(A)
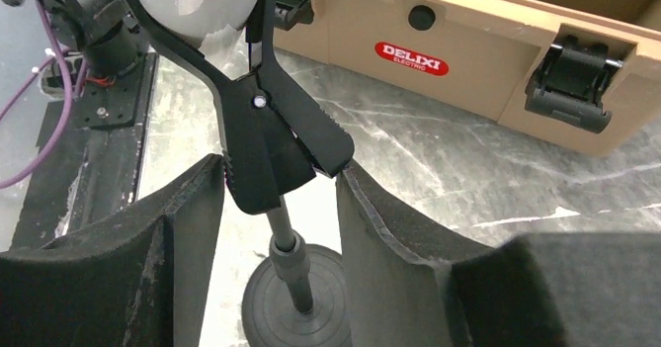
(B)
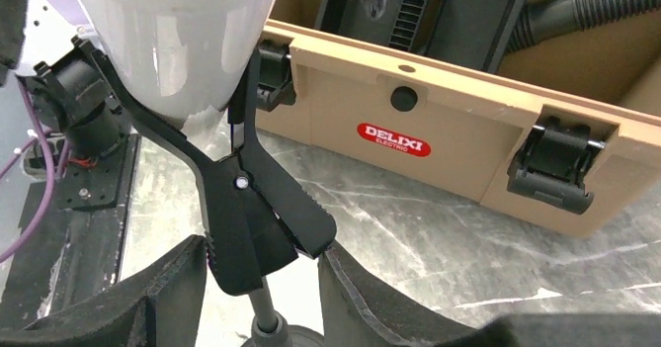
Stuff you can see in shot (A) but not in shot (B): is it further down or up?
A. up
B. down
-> B. down
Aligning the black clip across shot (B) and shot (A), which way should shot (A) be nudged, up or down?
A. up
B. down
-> B. down
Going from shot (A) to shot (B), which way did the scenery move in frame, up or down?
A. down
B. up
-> A. down
